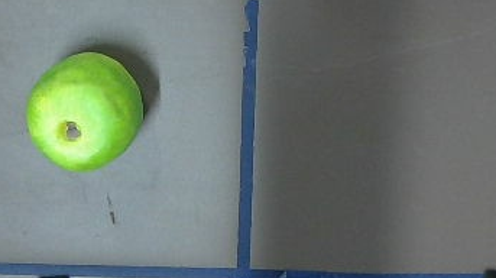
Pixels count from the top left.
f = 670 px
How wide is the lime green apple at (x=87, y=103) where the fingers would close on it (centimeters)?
~8.0 cm

